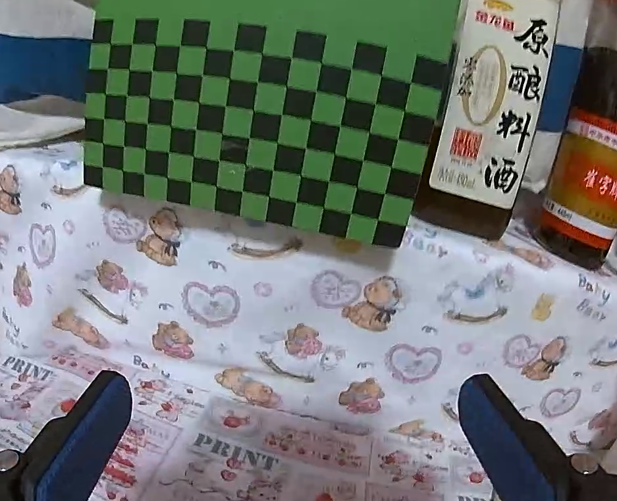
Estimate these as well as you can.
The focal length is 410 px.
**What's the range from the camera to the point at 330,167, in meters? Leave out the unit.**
0.181

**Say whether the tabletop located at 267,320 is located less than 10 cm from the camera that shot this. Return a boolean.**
false

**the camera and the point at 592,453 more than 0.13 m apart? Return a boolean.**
true

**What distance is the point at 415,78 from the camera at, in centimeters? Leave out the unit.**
16.0

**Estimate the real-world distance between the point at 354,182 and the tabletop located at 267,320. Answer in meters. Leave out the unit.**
0.104

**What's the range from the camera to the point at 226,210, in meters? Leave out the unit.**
0.195

